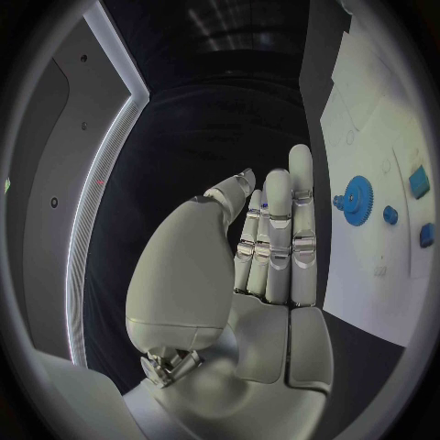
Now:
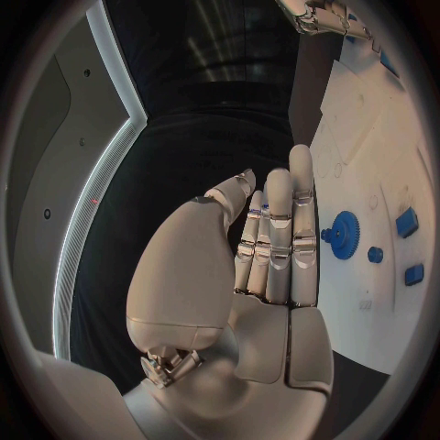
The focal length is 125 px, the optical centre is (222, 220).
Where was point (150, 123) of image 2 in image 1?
[153, 98]
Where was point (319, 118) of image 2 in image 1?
[331, 87]
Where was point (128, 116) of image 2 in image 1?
[130, 94]
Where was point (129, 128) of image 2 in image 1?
[132, 106]
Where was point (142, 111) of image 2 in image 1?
[144, 87]
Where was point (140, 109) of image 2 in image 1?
[142, 85]
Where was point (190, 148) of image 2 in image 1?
[195, 120]
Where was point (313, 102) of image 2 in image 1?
[324, 71]
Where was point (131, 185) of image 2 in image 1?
[137, 162]
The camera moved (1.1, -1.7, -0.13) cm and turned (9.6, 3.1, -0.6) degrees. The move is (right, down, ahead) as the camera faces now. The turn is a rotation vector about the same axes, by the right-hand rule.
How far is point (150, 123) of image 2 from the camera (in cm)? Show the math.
In image 1: (153, 98)
Lens distortion: too large to triangulate
Depth ≈ 128.1 cm
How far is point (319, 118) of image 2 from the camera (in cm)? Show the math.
In image 1: (331, 87)
Lens distortion: too large to triangulate
Depth ≈ 22.3 cm
